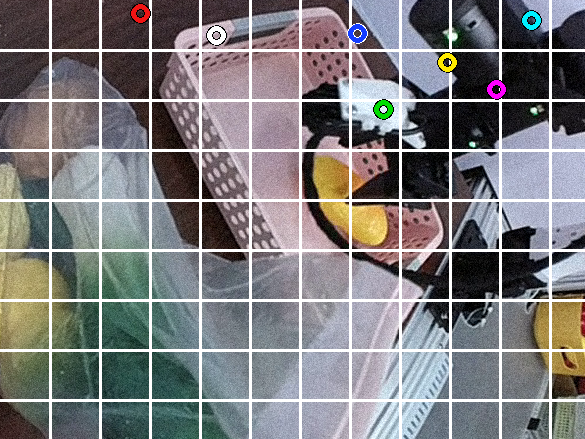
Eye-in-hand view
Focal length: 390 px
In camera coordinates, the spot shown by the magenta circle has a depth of 24.3 cm.
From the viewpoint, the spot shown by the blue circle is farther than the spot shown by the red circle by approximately 19.5 cm.
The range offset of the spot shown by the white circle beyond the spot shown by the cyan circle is 10.8 cm.
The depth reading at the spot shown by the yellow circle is 23.2 cm.
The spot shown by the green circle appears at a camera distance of 27.5 cm.
